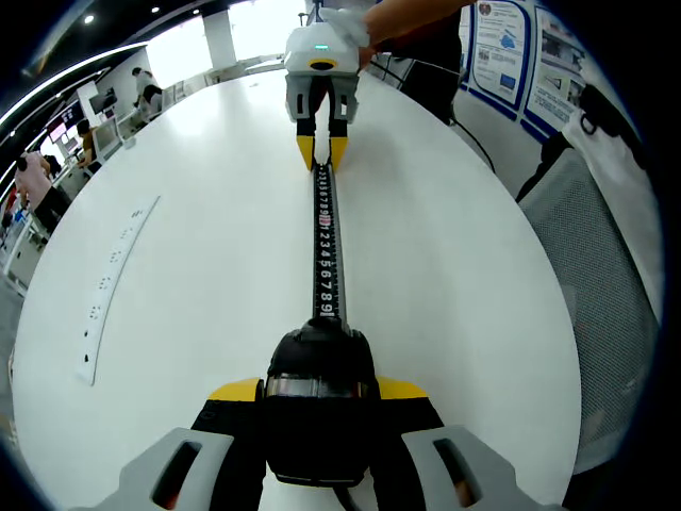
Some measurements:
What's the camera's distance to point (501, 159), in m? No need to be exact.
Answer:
The z-distance from the camera to point (501, 159) is 1.04 m.
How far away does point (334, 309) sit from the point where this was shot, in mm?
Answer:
Seen from the camera, point (334, 309) lies at a depth of 166 mm.
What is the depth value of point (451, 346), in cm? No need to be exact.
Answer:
From the viewpoint of this photo, point (451, 346) is 15 cm away.
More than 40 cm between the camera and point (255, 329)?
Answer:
no
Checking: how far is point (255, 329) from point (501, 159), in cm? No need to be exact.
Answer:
The Euclidean distance from point (255, 329) to point (501, 159) measures 171 cm.
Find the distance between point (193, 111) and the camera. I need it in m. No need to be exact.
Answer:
Point (193, 111) has a depth from the camera of 0.60 m.
